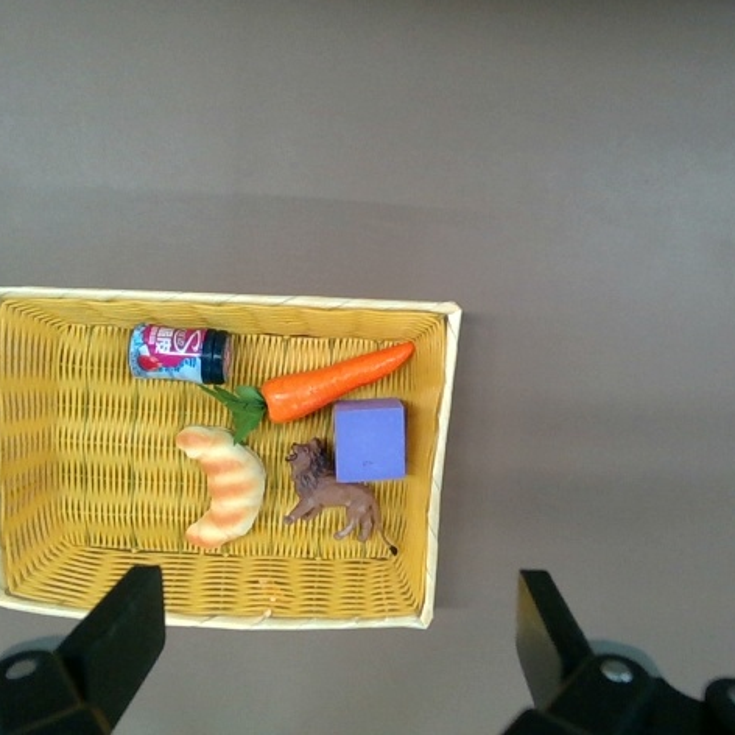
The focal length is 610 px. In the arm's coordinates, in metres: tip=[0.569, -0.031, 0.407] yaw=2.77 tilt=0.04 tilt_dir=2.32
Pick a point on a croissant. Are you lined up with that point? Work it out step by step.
Croissant: at (235, 471)
Where the gripper would land: (353, 374)
Gap right in the image ≈ -0.106 m
Gap up in the image ≈ -0.084 m
Image right, in the arm's axes = (cos(yaw), sin(yaw)) = (cos(2.77), sin(2.77)) = (-0.932, 0.363)
Image up, in the arm's axes = (-sin(yaw), cos(yaw)) = (-0.363, -0.932)
Move = gap right · image right + gap up · image up = -0.106 · (-0.932, 0.363) + (-0.084) · (-0.363, -0.932) = (0.129, 0.040) m
Goal = tip + move = (0.569, -0.031) + (0.129, 0.040) = (0.698, 0.009) m
Length of the move = √(0.129² + 0.040²) = 0.135 m
Lined up (within 0.02 m)? 0.135 ≥ 0.02, so no
